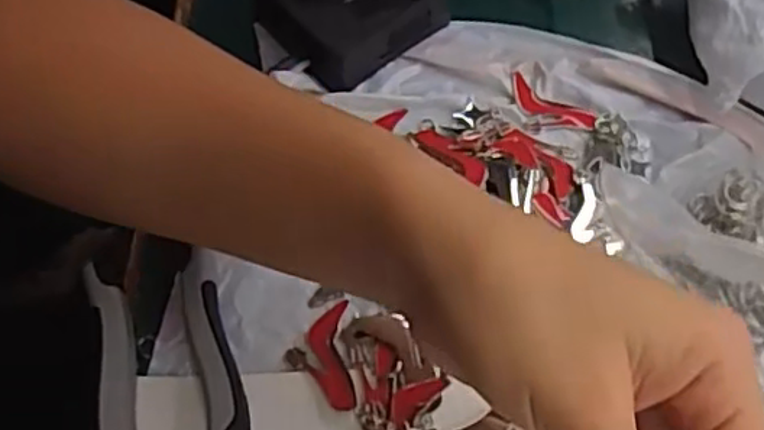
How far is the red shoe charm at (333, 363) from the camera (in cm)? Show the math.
Endpoints: (335, 303), (345, 412)
Real size ~ 4.4 cm
Apparent size = sqrt((345 - 335)**2 + (412 - 303)**2) = 109 px
Focal length ~ 850 px
Distance = focal length * real size / apparent size = 850 * 4.4 / 109 = 34.3 cm
